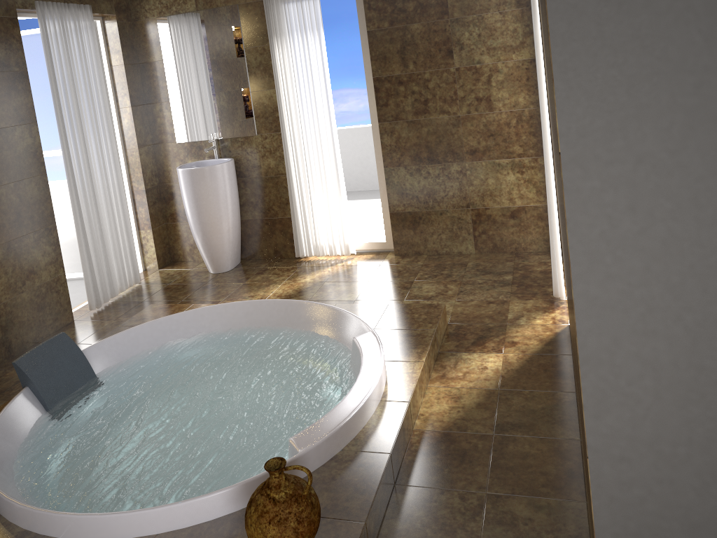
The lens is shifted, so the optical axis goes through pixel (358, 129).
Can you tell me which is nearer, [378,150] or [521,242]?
[521,242]

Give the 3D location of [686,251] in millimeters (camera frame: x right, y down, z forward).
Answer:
(344, 128, 635)

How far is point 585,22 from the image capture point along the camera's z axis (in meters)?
0.63

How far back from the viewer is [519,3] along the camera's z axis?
4278 millimetres

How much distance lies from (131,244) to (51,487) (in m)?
2.63

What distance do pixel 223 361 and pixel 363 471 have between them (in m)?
1.29

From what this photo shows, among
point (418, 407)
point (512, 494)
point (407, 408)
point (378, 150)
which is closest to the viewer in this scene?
point (512, 494)

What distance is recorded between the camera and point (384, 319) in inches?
133

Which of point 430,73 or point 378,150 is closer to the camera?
point 430,73

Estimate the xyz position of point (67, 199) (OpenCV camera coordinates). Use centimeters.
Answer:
(-254, 61, 527)

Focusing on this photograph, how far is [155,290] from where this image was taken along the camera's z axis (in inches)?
186

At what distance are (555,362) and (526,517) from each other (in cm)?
103

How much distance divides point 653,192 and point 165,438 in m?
2.56

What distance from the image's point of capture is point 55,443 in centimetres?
262

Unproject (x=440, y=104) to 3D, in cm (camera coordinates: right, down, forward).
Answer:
(62, -19, 454)

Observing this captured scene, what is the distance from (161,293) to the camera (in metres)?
4.62

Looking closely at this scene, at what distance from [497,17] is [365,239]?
2321 mm

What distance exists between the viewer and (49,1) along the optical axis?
4.28 m

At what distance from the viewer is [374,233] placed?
18.4ft

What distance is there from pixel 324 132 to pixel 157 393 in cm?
237

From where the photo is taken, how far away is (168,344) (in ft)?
11.4

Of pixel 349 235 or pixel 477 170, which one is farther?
pixel 349 235

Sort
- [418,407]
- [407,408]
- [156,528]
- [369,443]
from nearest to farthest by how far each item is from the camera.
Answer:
[156,528]
[369,443]
[407,408]
[418,407]
